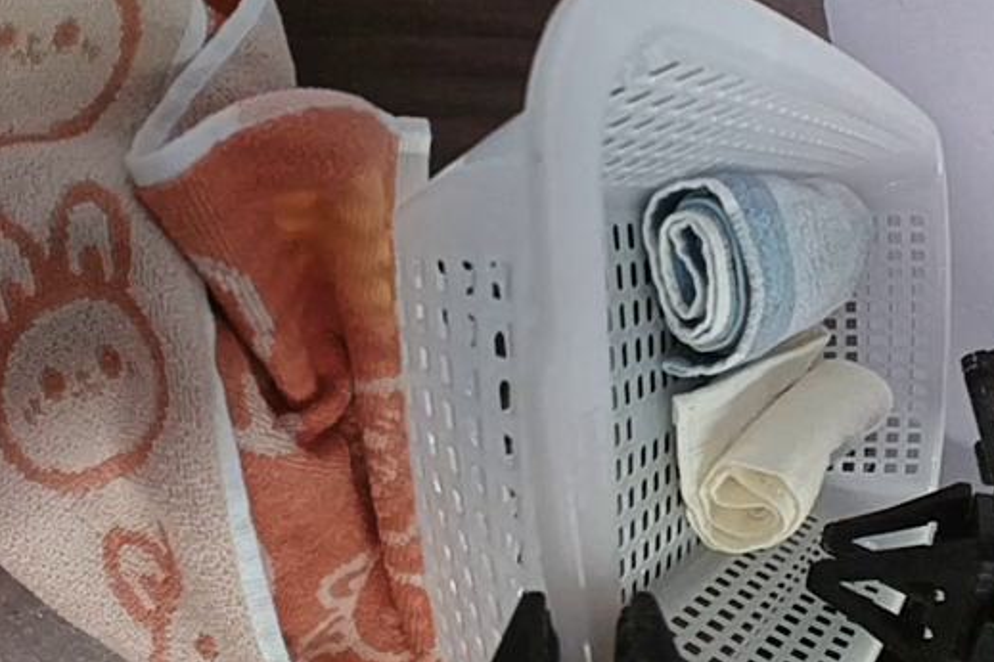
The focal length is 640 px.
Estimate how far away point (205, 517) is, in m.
0.122
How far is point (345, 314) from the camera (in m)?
0.153
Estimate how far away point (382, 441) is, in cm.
15.9
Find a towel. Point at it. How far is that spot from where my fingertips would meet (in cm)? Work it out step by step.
Where the fingertips would meet: at (585, 622), depth: about 9.3 cm
Towel: at (757, 255), depth: about 24.2 cm
Forward = object depth - fingertip depth = 24.2 - 9.3 = 14.9 cm
Right of the fingertips: about 6.8 cm
Down from the fingertips: about -6.6 cm
Straight-line distance = sqrt(forward^2 + right^2 + down^2) = sqrt(14.9^2 + 6.8^2 + (-6.6)^2) = 17.7 cm
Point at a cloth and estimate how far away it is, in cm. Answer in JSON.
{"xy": [182, 450], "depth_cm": 12.1}
